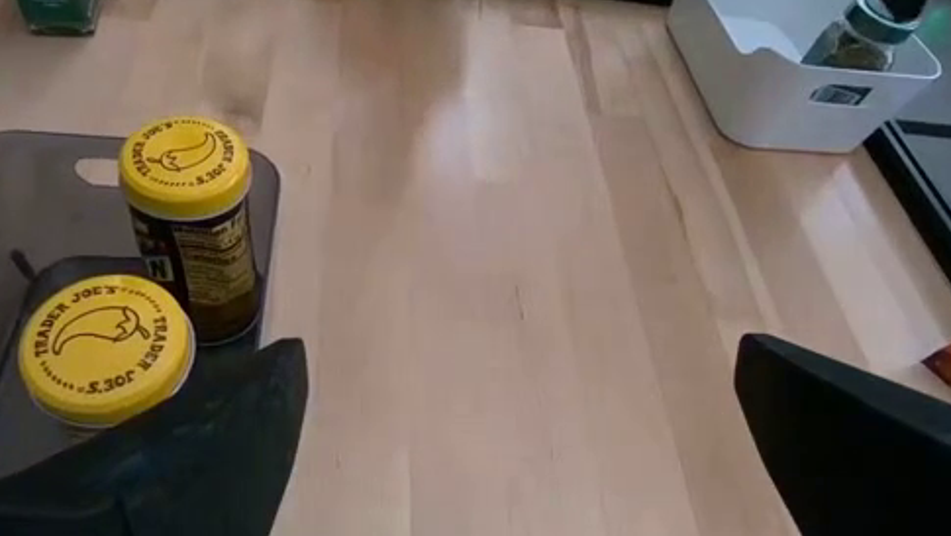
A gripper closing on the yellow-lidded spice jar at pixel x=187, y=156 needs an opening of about 4.4 cm.
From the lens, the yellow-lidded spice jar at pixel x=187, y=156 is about 24.4 cm away.
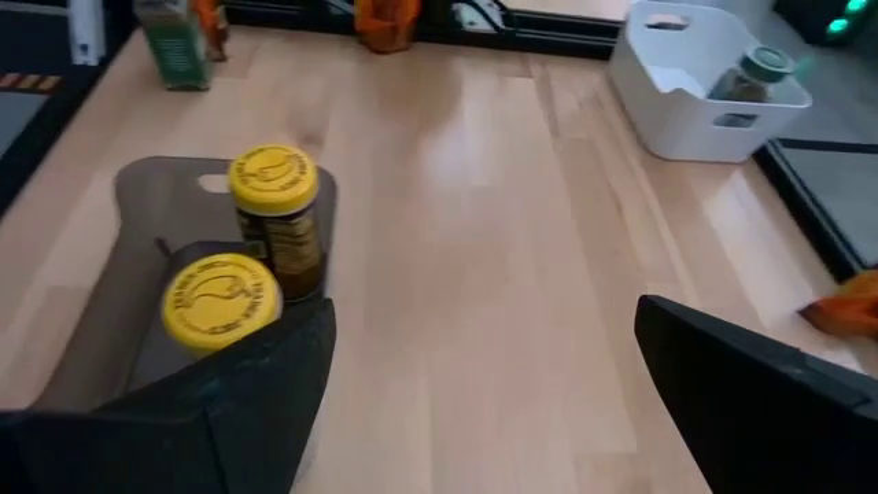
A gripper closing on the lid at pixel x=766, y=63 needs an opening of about 4.2 cm.
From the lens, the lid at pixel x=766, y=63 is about 41.2 cm away.
